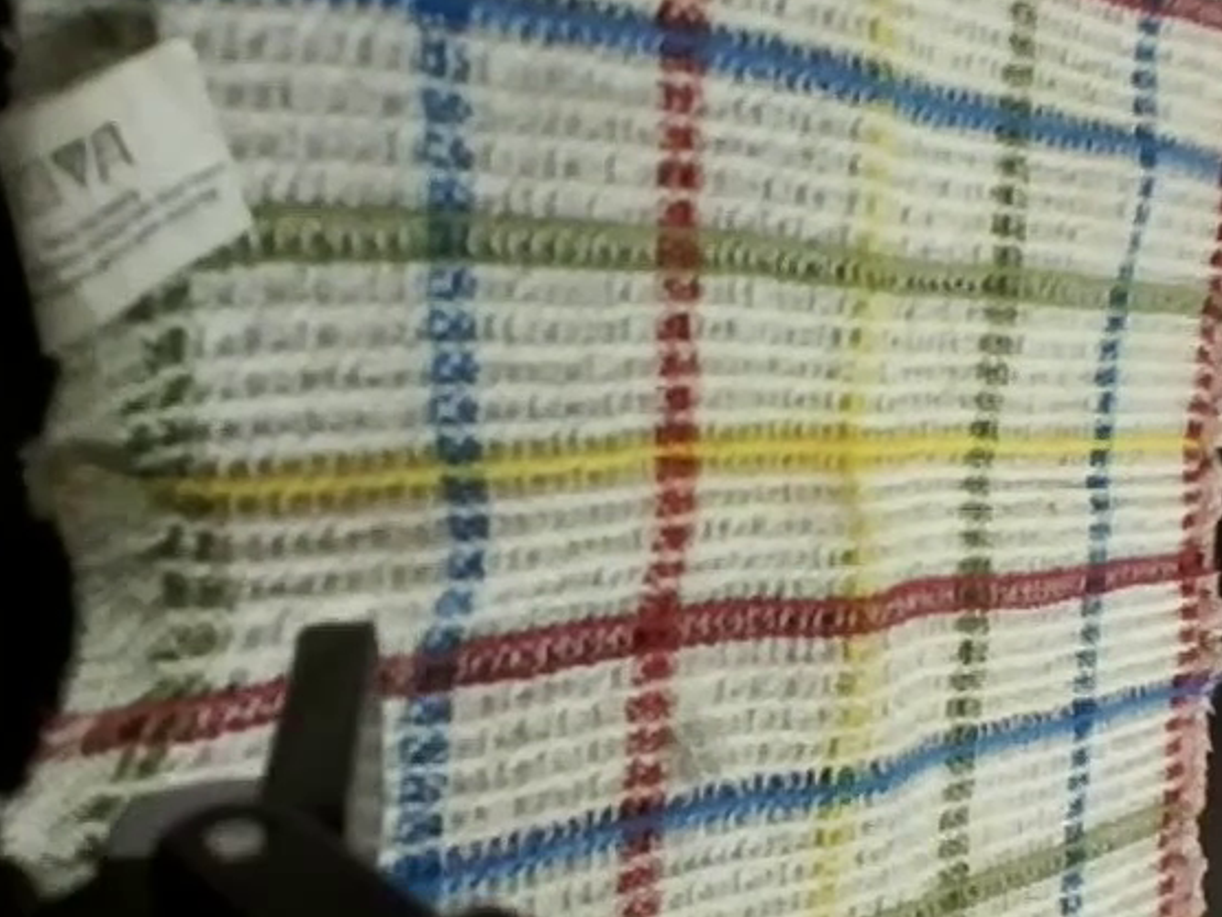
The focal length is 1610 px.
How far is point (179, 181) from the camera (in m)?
0.169
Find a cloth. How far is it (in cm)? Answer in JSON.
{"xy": [684, 388], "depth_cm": 23.0}
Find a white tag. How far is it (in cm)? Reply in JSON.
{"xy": [119, 172], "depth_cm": 16.4}
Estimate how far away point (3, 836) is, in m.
0.169
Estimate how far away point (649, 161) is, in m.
0.220
